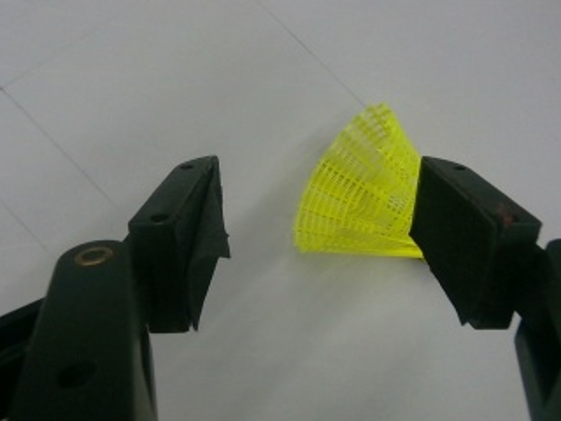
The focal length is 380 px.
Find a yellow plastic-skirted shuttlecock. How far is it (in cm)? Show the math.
Pixel: (355, 214)
Opposite edges: (358, 114), (358, 253)
Size in pixels = 253 - 114 = 139 px
Actual size ~ 5.9 cm
Depth = focal length * actual size / size in pixels = 380 * 5.9 / 139 = 16.1 cm
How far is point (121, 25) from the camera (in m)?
0.180
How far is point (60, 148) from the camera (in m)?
0.163
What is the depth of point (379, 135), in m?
0.159
